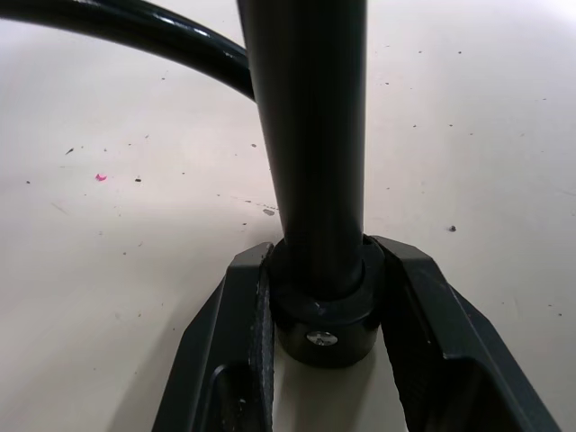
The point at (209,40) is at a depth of 73 millimeters.
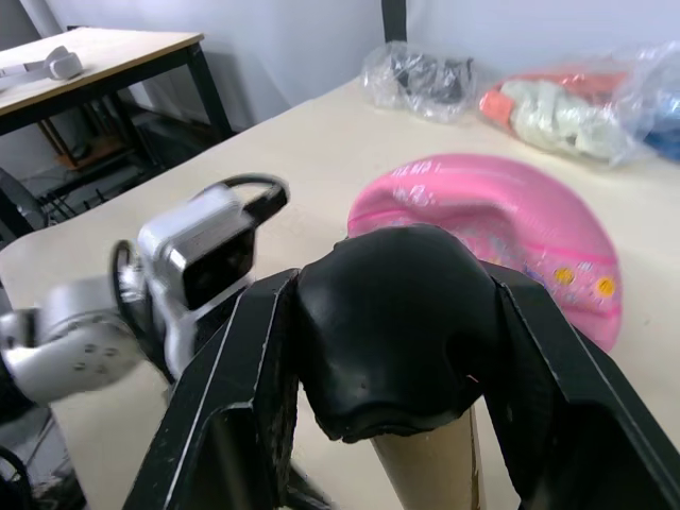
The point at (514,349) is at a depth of 69 millimeters.
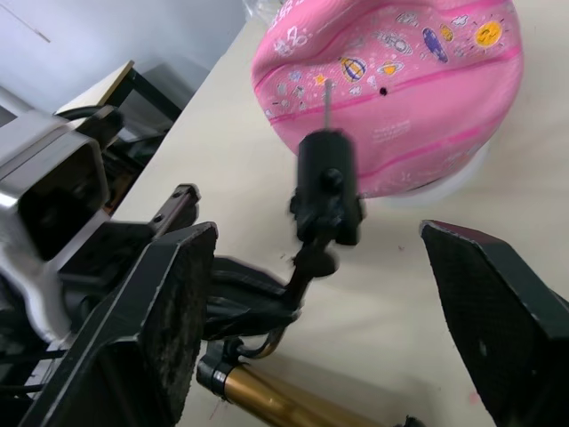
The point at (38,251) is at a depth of 146 millimeters.
